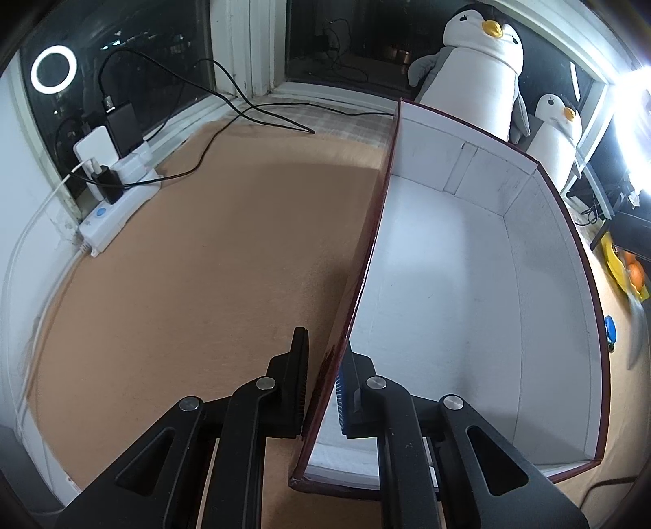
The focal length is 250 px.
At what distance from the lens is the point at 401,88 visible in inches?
18.49

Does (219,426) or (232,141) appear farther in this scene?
(232,141)

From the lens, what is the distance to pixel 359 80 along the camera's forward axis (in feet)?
1.516

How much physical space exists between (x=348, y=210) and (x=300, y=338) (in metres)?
0.177

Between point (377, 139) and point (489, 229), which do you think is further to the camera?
point (377, 139)

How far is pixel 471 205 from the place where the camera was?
280 mm

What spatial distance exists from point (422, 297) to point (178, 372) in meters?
0.207

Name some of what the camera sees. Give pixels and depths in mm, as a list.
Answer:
- white power strip (122,203): 212 mm

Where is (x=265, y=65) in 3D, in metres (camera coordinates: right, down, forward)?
(-0.116, -0.426, 0.381)

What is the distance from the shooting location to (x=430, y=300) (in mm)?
201

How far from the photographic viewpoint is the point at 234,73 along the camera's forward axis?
370mm

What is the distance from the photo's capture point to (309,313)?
7.44 inches

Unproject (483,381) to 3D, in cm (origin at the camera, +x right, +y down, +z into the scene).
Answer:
(13.6, 9.3, 16.3)

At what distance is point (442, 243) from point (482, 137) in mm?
135

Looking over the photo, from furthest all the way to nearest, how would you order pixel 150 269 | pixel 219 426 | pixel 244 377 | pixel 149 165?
pixel 149 165 → pixel 150 269 → pixel 244 377 → pixel 219 426

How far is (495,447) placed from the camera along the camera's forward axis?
44 mm

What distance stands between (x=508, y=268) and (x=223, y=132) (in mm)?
446

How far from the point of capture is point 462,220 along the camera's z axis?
0.261 metres
